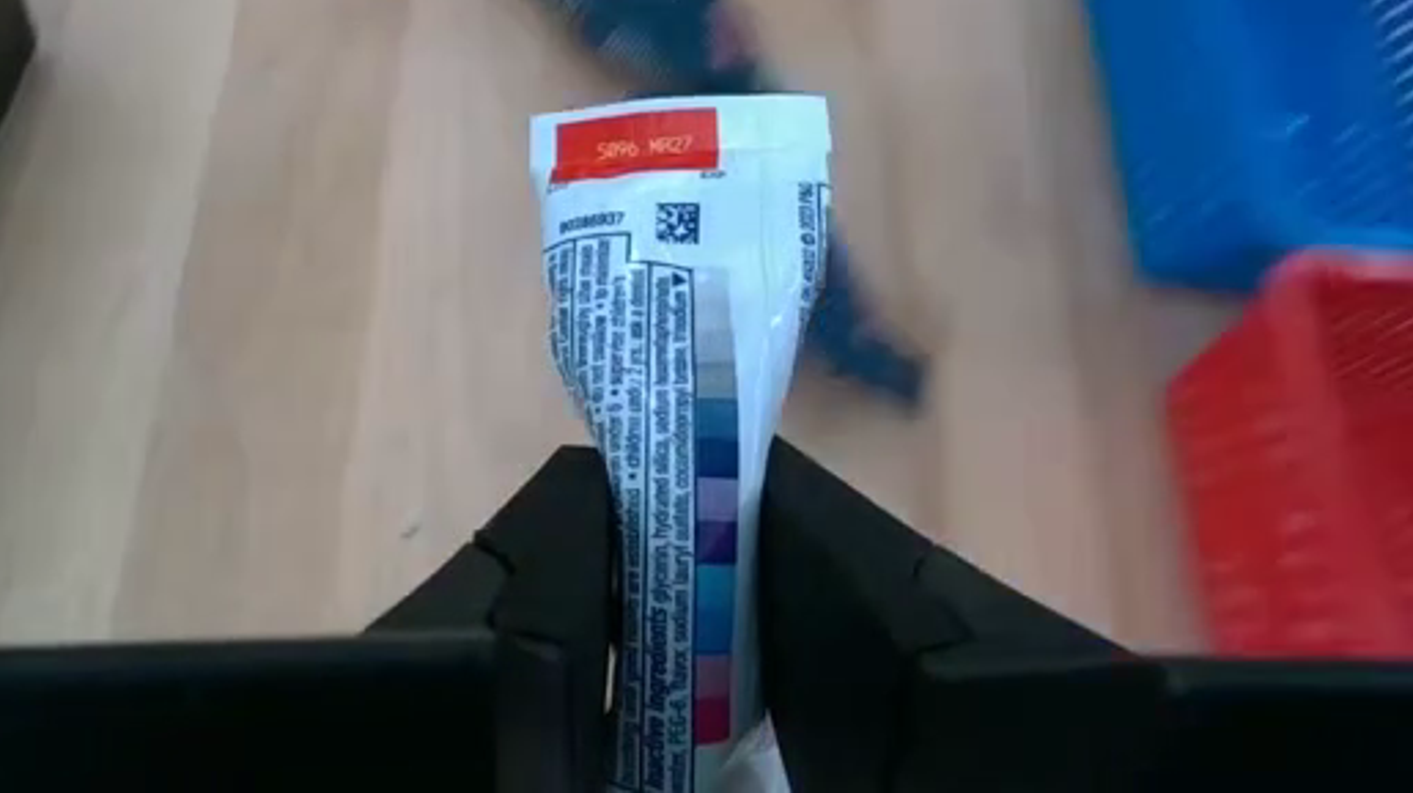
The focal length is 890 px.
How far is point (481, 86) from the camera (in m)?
0.247
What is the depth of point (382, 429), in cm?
21.4
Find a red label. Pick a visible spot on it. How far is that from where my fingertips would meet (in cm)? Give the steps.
Where the fingertips would meet: pixel (674, 464), depth ≈ 11.0 cm
Red label: pixel (668, 138), depth ≈ 9.7 cm
Forward = object depth - fingertip depth = 9.7 - 11.0 = -1.3 cm
Right of the fingertips ≈ -0.2 cm
Down from the fingertips ≈ -3.8 cm
Distance = √(forward² + right² + down²) = √((-1.3)² + (-0.2)² + (-3.8)²) = 4.0 cm
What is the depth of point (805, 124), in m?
0.099
